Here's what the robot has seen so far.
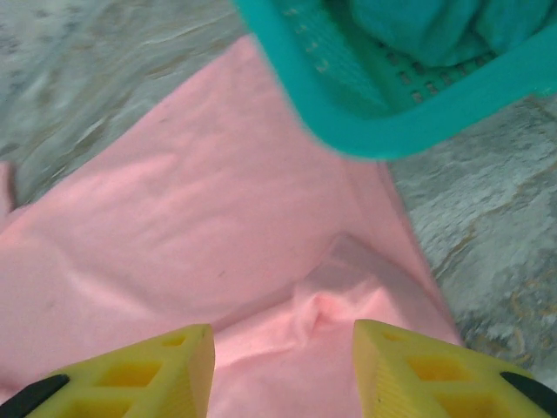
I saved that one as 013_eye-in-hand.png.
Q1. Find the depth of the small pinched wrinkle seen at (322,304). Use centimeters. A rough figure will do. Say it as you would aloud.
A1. nineteen centimetres

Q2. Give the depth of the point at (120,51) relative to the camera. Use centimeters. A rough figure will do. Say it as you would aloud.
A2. thirty-two centimetres

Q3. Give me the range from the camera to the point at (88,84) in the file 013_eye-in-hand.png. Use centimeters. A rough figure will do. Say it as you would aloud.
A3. thirty-four centimetres

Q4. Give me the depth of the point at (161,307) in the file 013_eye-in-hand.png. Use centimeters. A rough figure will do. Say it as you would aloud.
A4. twenty-seven centimetres

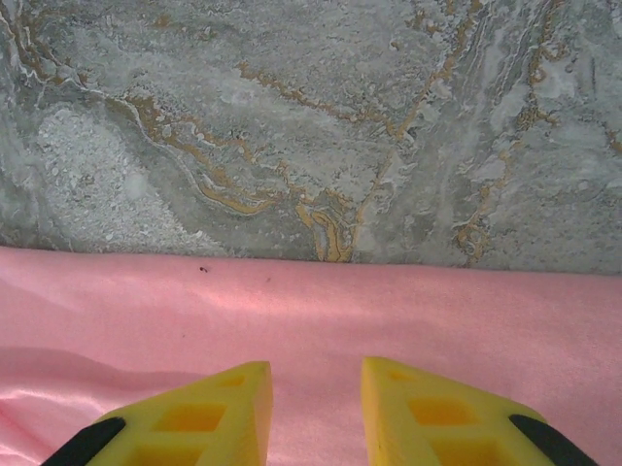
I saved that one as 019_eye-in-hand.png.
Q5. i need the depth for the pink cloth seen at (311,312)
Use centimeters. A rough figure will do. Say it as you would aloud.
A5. fourteen centimetres

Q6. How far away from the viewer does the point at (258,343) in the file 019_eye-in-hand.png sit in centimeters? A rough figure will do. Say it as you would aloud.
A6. fifteen centimetres

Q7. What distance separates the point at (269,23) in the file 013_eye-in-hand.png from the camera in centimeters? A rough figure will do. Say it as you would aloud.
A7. thirteen centimetres

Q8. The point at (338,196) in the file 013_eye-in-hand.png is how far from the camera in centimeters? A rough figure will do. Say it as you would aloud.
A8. twenty-two centimetres

